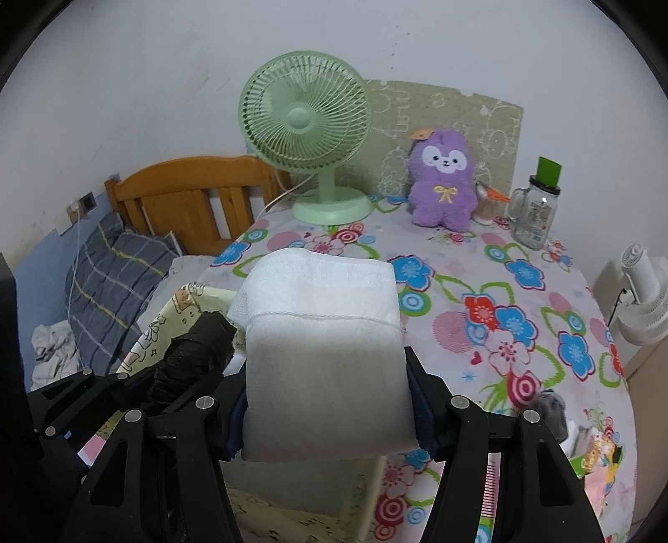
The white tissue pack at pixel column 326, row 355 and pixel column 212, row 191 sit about 31.1 in from each other.
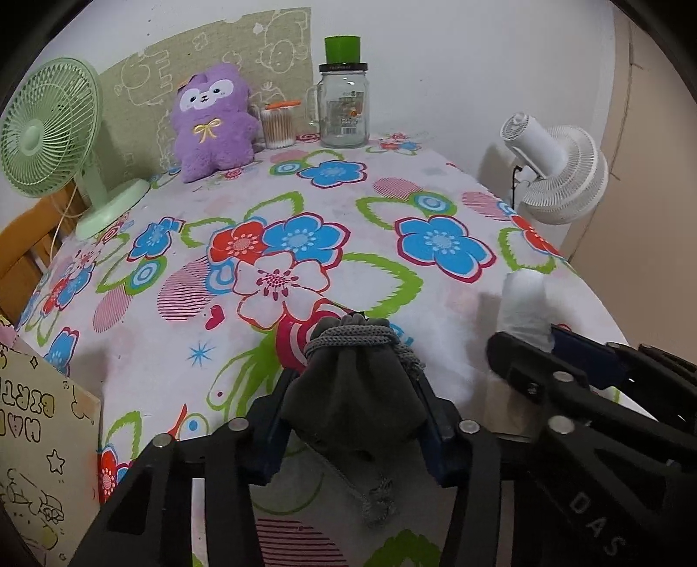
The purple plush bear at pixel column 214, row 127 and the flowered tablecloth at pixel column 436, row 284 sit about 14.4 in from each other.
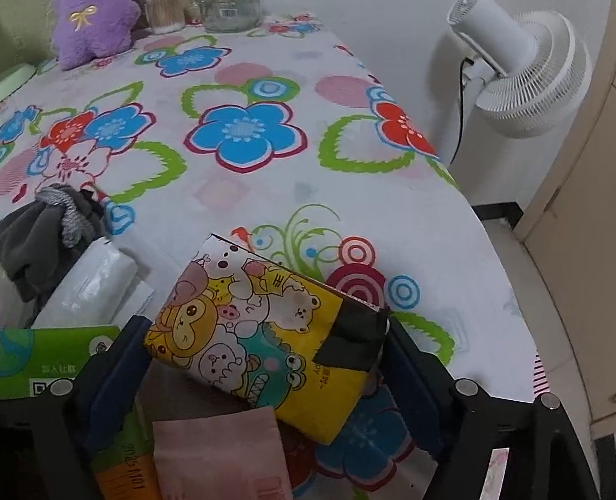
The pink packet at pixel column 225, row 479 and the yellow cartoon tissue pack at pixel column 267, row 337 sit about 1.8 in from each other.
